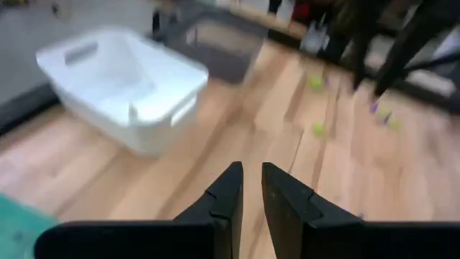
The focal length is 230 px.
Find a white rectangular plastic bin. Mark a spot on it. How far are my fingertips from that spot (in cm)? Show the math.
Where the fingertips would meet: pixel (253, 172), depth ~ 11.0 cm
White rectangular plastic bin: pixel (128, 83), depth ~ 40.5 cm
Ahead = object depth - fingertip depth = 40.5 - 11.0 = 29.5 cm
Right of the fingertips ~ -19.1 cm
Down from the fingertips ~ -10.3 cm
Distance = sqrt(ahead**2 + right**2 + down**2) = sqrt(29.5**2 + (-19.1)**2 + (-10.3)**2) = 36.6 cm
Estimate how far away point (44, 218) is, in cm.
19.9
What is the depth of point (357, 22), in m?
0.195
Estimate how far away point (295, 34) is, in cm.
66.6
